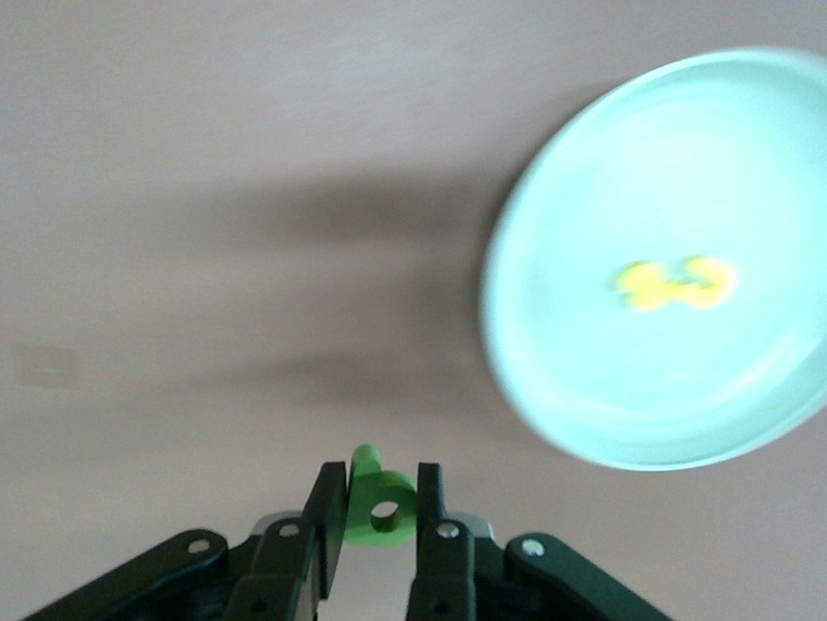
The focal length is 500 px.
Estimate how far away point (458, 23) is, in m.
0.210
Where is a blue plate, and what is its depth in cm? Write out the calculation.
Pixel: (653, 303)
Edge pixels: (653, 71), (653, 468)
Apparent span = 468 - 71 = 397 px
Physical span ~ 19.4 cm
Depth = focal length * physical span / apparent span = 500 * 19.4 / 397 = 24.4 cm
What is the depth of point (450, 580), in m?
0.093
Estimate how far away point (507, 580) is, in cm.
10.6
